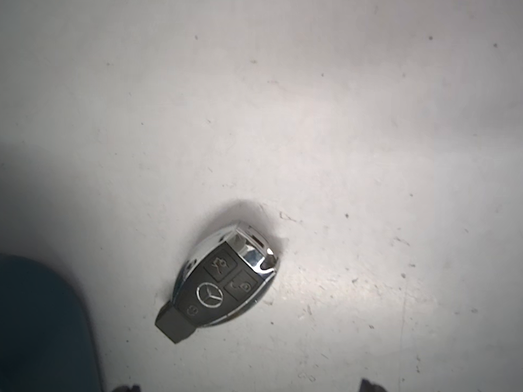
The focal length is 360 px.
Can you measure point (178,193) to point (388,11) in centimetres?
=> 11.0 cm
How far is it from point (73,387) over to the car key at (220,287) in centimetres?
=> 10.5 cm
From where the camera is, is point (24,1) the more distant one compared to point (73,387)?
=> nope
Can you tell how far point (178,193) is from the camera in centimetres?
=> 16.9 cm
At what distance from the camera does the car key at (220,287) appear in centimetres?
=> 16.2 cm
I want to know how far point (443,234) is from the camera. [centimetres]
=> 14.6 cm
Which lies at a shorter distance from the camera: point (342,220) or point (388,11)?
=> point (388,11)
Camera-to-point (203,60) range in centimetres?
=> 14.6 cm
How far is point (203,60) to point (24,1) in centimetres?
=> 8.6 cm
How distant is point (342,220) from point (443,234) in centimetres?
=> 3.9 cm
